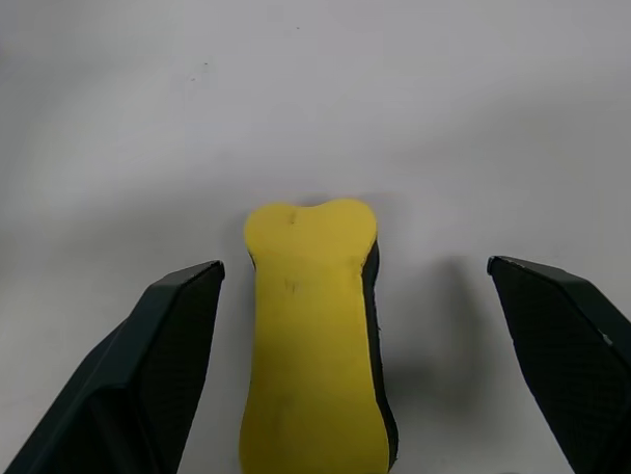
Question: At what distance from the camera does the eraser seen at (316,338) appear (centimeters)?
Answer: 10 centimeters

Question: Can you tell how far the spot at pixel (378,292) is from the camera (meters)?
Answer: 0.12 meters

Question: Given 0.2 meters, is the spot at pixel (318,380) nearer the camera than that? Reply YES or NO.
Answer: YES

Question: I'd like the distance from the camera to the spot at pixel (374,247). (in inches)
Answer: 4 inches

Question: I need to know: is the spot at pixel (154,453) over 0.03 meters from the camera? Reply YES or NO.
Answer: YES

